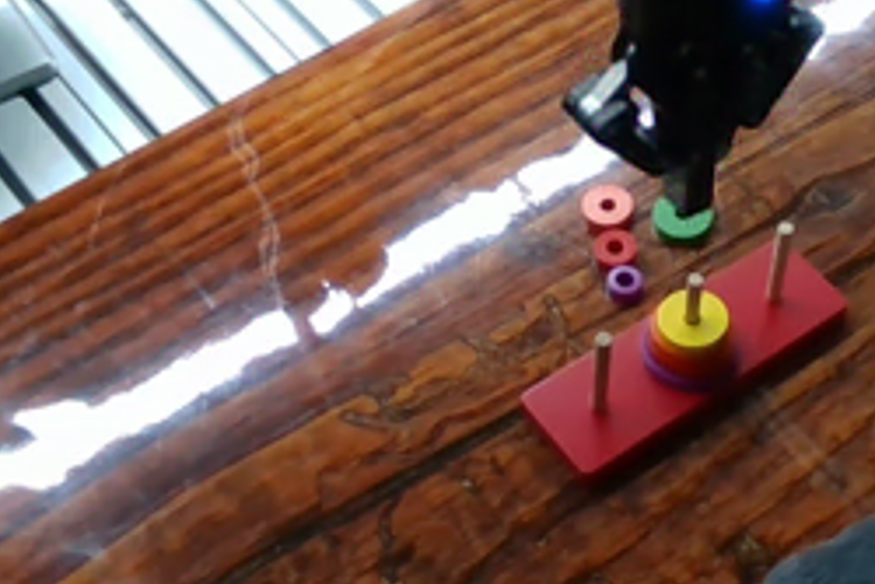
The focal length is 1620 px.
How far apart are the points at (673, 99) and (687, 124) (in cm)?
1.3
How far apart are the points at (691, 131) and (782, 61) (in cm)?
5.5
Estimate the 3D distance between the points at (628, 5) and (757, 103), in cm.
9.6
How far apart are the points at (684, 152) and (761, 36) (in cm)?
6.3
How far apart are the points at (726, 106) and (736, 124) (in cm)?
2.9
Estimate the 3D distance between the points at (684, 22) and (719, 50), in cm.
4.8
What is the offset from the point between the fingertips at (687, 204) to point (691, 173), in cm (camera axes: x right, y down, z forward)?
0.0, -1.3, -3.0
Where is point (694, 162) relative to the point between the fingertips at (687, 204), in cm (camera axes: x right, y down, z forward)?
0.2, -1.7, -4.0
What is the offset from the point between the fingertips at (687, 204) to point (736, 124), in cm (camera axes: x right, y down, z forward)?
2.1, -3.5, -3.0
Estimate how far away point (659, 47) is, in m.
0.652
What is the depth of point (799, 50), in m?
0.707
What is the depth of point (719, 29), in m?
0.631
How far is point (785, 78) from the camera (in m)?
0.714
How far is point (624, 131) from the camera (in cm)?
67.1
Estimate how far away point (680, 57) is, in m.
0.663
